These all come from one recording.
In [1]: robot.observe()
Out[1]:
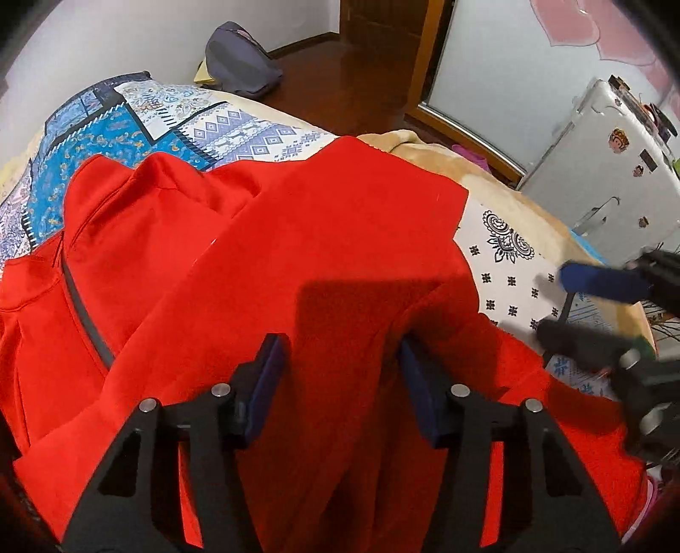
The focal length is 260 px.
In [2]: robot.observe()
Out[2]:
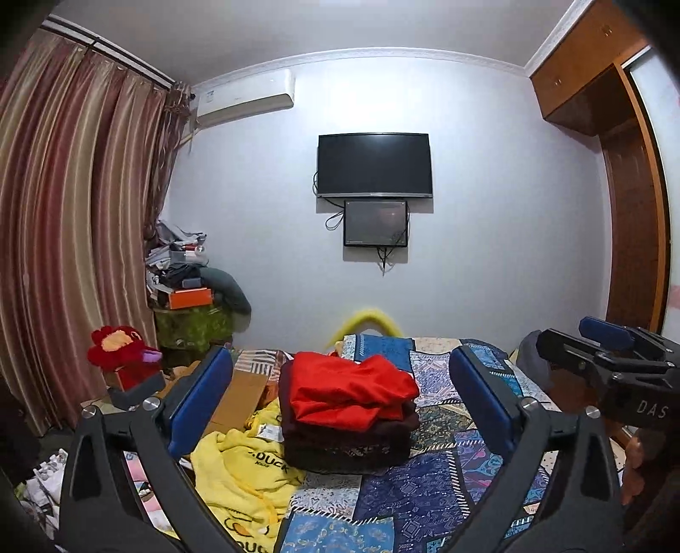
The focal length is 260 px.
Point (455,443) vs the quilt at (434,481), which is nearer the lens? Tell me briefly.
the quilt at (434,481)
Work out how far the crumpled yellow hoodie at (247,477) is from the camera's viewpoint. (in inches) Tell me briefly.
The depth is 14.1 inches.
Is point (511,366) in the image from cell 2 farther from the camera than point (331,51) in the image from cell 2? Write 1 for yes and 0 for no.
0
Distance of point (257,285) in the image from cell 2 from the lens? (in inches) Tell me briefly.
The camera is 68.1 inches from point (257,285) in the image from cell 2.
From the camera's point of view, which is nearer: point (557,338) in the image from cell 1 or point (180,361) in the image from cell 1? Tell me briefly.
It looks like point (557,338) in the image from cell 1 is nearer.
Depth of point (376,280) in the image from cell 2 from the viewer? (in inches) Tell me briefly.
Around 64.0 inches.
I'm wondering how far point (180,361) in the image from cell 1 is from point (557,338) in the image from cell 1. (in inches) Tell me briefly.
About 6.7 inches apart.
